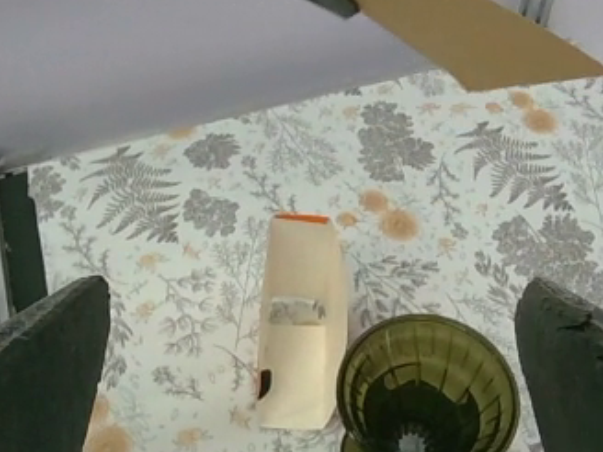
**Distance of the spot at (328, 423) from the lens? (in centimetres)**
Estimated at 62.4cm.

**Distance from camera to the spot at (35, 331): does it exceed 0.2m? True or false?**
False

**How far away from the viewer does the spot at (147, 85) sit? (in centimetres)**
Estimated at 85.9cm.

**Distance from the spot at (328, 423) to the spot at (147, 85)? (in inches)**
About 18.1in apart.

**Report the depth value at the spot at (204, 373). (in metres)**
Around 0.655m.

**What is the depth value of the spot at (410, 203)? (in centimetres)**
77.5cm or so.

